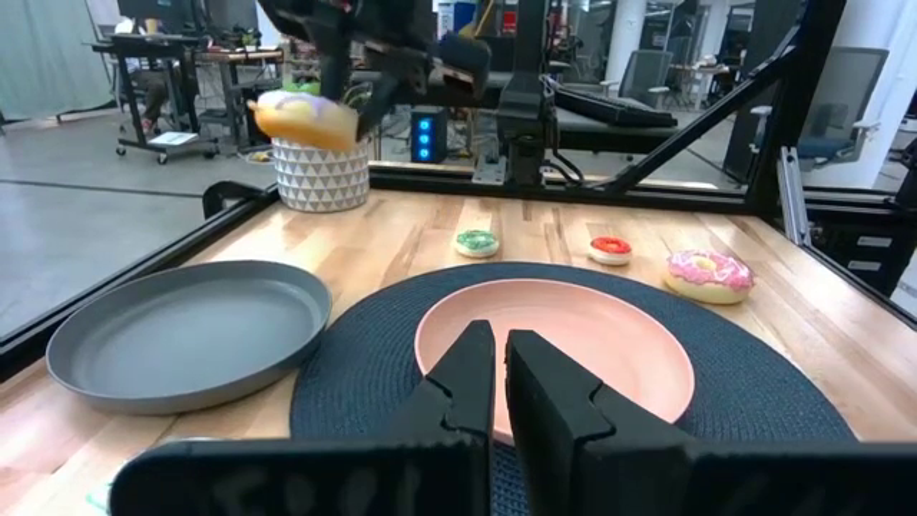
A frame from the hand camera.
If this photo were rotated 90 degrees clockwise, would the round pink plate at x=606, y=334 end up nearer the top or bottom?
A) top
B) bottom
B
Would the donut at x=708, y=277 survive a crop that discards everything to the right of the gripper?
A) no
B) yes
A
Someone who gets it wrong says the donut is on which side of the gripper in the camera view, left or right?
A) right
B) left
B
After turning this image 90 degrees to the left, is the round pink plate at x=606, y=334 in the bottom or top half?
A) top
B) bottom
A
